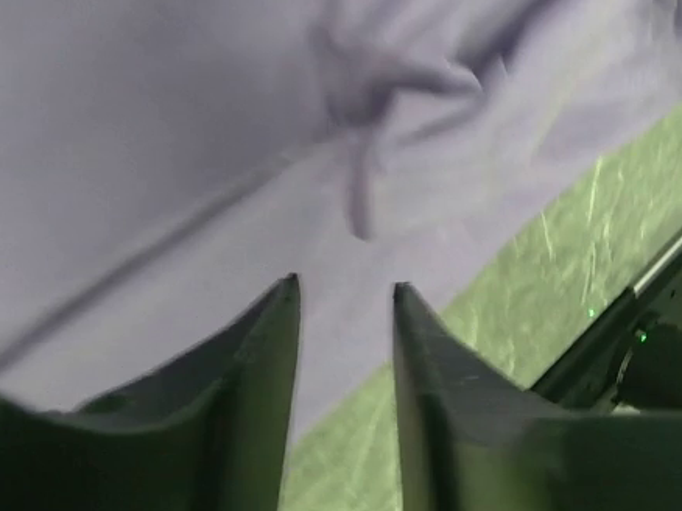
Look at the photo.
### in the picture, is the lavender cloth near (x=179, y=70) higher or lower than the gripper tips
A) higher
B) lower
A)

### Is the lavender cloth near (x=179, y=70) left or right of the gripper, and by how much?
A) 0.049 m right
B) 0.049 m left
B)

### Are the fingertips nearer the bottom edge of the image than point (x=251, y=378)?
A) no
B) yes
A)

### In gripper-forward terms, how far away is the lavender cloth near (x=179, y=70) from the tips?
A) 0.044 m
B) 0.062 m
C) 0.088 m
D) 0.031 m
B)

